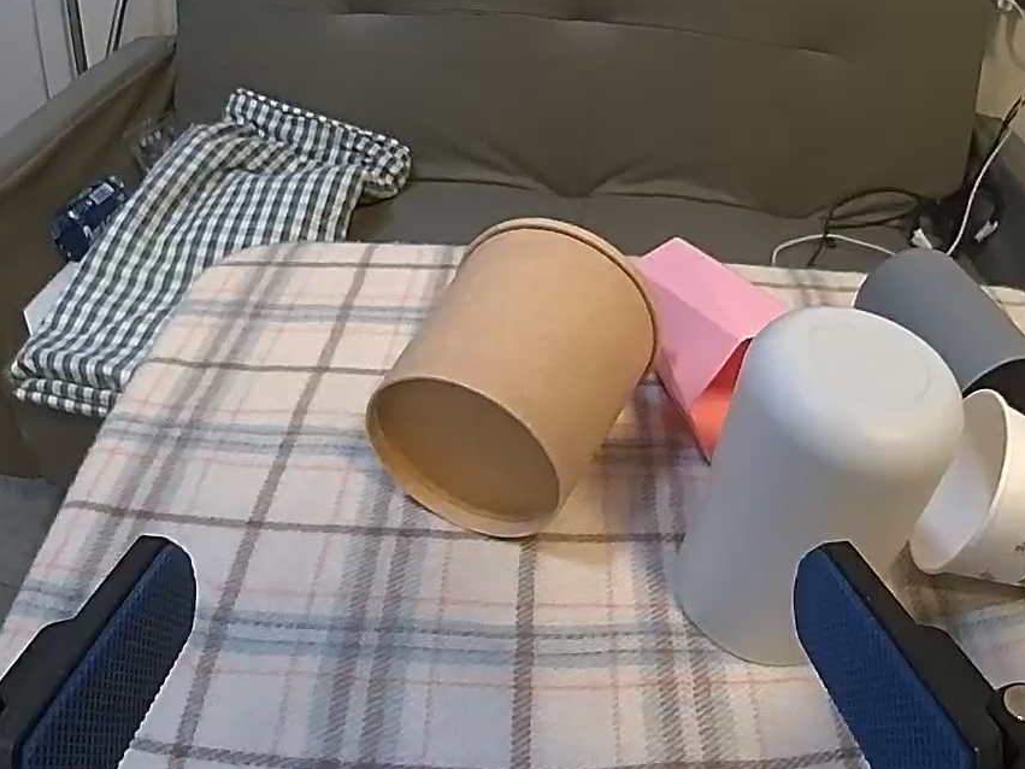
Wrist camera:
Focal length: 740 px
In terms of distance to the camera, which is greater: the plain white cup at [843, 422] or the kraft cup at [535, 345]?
The kraft cup is deeper.

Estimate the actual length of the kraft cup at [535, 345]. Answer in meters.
around 0.116 meters

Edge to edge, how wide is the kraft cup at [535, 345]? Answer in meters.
Just about 0.070 meters.

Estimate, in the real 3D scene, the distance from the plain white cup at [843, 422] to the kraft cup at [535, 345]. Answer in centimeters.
I'd say 9.9 centimeters.

